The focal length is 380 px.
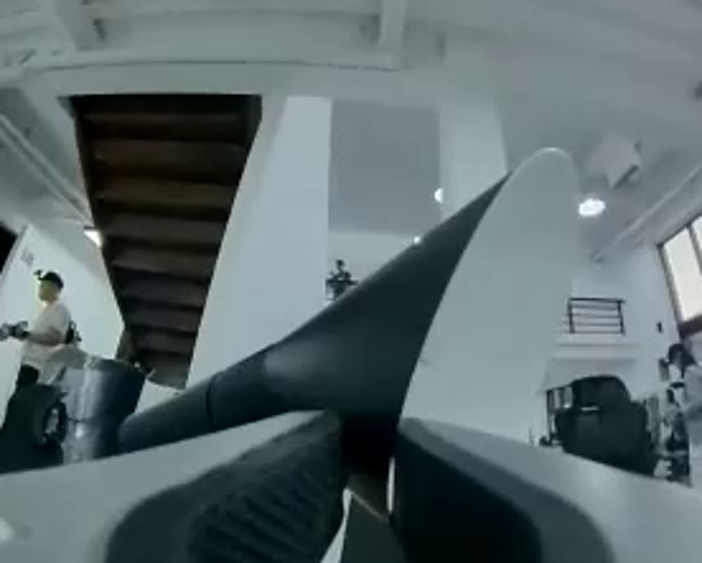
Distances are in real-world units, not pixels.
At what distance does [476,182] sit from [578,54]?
1.06 meters

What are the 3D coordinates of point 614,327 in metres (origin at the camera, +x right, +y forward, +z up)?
(5.155, 6.687, -1.033)

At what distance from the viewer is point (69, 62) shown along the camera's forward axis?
1615mm

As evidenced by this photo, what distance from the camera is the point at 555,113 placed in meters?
1.66

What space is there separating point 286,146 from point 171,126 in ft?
2.82

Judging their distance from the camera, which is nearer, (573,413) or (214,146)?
(573,413)

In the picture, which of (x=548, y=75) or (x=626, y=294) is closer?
(x=548, y=75)

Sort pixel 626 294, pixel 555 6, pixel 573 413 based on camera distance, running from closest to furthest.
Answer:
pixel 555 6, pixel 573 413, pixel 626 294

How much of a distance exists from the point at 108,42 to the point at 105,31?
0.06m

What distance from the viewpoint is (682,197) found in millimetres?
5200

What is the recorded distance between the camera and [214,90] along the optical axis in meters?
1.76

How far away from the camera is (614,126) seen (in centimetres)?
165.8

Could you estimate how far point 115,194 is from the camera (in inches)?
93.14

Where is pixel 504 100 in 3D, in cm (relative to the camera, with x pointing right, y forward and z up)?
(74.9, 164.6, 86.7)

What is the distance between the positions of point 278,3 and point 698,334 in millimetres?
7767

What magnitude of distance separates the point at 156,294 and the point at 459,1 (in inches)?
110.52

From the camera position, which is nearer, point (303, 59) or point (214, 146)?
point (303, 59)

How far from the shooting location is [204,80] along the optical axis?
170.0 centimetres

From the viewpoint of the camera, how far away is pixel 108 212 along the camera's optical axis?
2.49 m

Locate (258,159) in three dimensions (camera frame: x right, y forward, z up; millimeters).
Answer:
(-416, 1620, 533)

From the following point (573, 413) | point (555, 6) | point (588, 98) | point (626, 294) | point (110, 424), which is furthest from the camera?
point (626, 294)

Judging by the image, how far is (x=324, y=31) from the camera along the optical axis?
63.01 inches

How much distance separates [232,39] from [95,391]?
2148 millimetres
